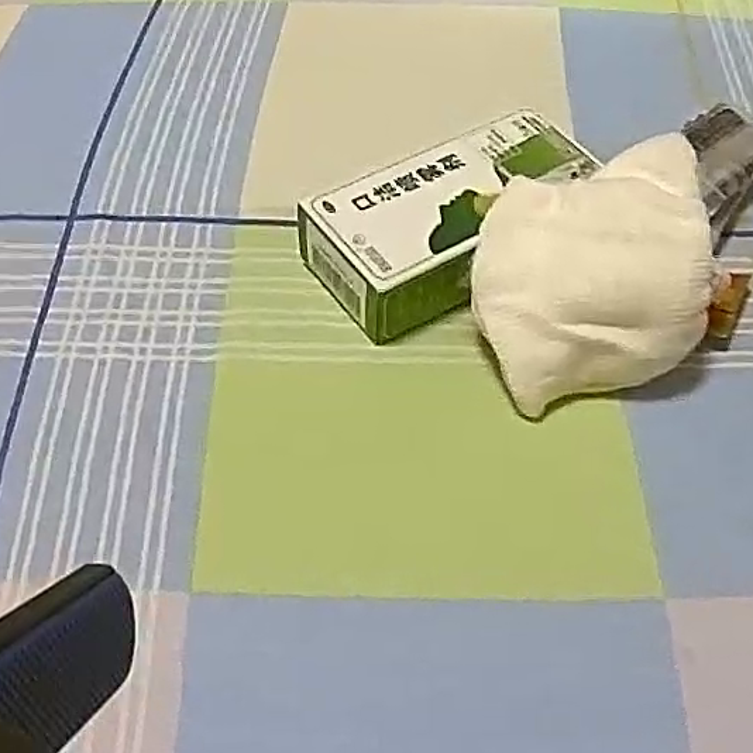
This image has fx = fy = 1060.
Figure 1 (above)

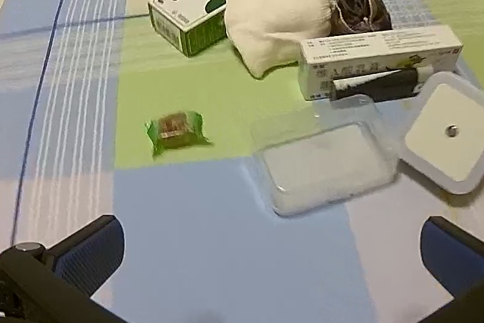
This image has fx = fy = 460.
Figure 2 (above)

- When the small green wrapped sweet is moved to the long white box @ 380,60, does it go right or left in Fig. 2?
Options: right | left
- right
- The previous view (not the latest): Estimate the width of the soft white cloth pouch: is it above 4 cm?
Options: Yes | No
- Yes
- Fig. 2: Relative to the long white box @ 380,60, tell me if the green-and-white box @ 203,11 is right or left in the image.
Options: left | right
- left
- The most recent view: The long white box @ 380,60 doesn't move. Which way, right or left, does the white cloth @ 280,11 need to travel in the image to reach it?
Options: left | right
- right
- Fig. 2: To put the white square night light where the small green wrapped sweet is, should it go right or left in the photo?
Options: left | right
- left
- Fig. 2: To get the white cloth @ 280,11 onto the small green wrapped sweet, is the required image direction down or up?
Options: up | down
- down
